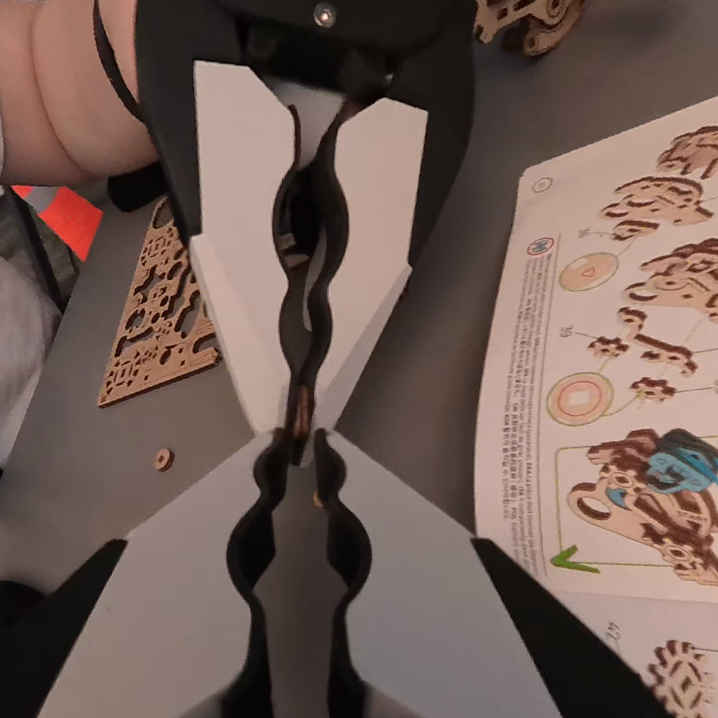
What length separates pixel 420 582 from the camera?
0.268 ft

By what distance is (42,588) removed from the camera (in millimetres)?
248

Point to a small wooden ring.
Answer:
(162, 457)

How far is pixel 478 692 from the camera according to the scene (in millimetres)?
64

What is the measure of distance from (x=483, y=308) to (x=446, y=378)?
0.090ft

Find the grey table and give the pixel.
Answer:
(453,219)

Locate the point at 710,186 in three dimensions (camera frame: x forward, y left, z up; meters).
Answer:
(0.172, -0.092, 0.041)

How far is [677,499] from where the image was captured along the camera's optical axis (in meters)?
0.123

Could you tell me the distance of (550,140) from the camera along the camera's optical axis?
0.226 meters

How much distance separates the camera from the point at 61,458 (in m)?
0.305

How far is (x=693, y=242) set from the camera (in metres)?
0.161

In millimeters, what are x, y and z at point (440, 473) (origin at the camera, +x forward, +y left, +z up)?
(171, -24, -38)

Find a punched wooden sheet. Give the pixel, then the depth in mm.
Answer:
(159, 319), 316 mm

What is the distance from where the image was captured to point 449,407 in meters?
0.183
